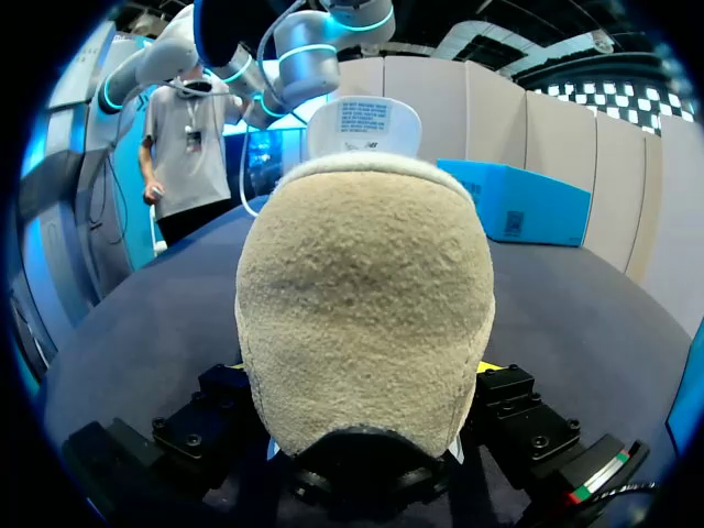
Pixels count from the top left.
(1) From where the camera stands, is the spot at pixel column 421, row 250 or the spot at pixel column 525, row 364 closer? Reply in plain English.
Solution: The nearer one is the spot at pixel column 421, row 250.
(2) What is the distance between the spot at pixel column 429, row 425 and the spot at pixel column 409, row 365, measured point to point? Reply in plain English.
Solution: Approximately 2 cm.
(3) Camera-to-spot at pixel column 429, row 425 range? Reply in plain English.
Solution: Approximately 5 cm.
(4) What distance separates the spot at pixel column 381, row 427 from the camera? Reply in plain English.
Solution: The spot at pixel column 381, row 427 sits about 5 cm away.
